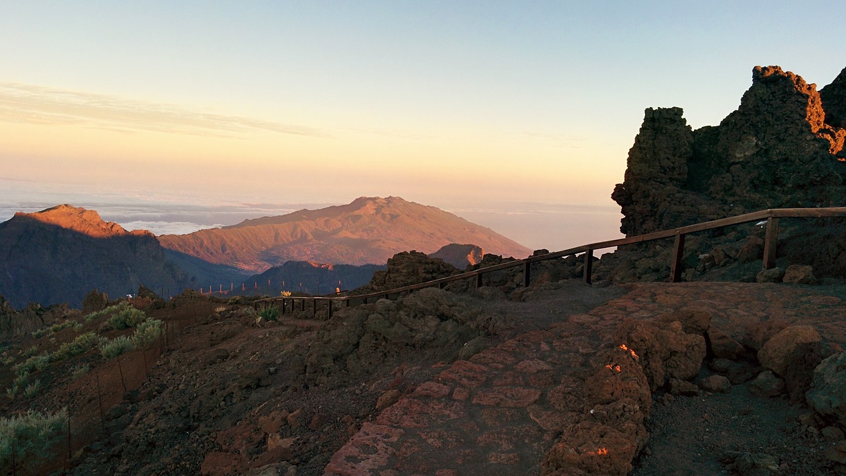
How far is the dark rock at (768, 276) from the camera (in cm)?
693.0
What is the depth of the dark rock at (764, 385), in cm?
431.2
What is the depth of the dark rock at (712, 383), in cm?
450.4
